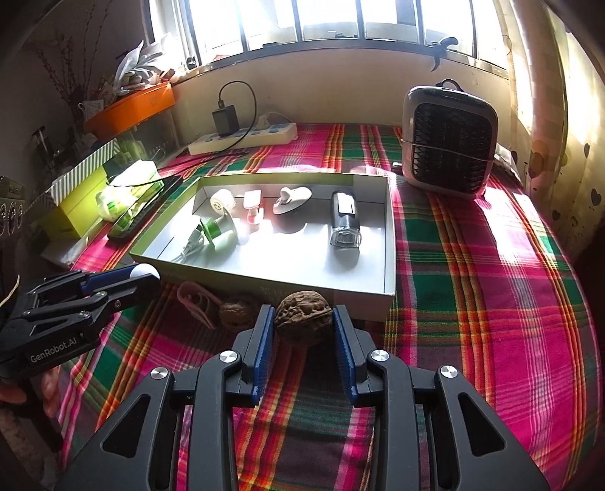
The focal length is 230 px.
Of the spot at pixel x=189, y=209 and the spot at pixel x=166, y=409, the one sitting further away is the spot at pixel x=189, y=209.
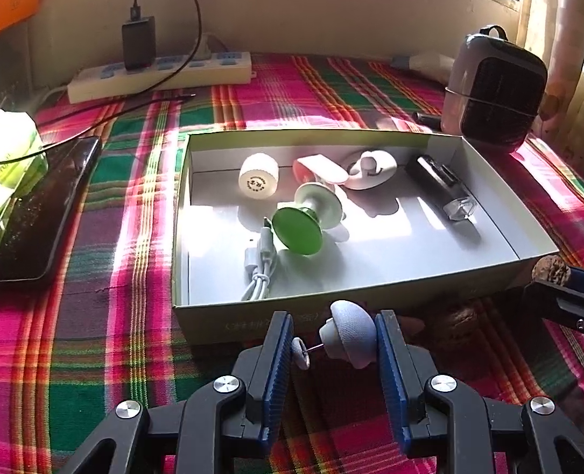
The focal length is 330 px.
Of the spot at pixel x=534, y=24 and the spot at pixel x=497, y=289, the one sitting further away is the spot at pixel x=534, y=24.
